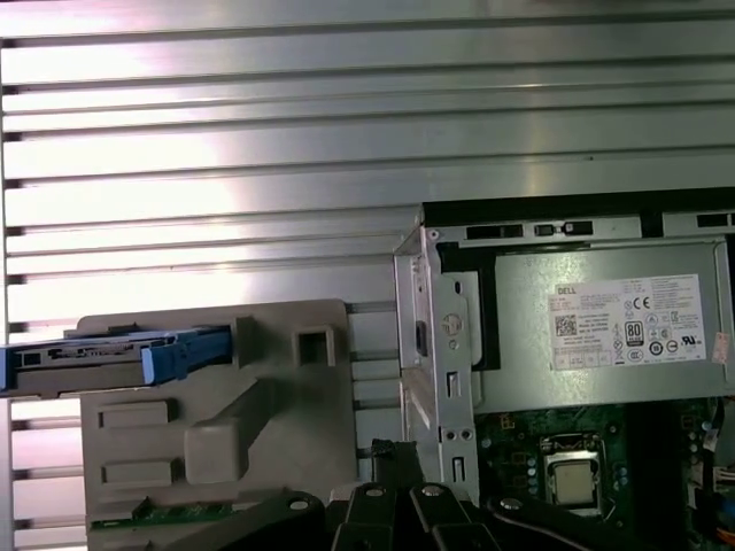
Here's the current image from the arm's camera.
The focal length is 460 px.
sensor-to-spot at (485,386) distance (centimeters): 21.8
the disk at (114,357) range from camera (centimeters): 21.9
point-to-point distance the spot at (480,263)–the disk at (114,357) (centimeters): 18.1
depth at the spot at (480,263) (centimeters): 21.0
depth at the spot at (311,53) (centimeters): 38.2
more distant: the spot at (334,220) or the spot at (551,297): spot at (334,220)
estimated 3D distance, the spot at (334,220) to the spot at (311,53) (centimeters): 14.4
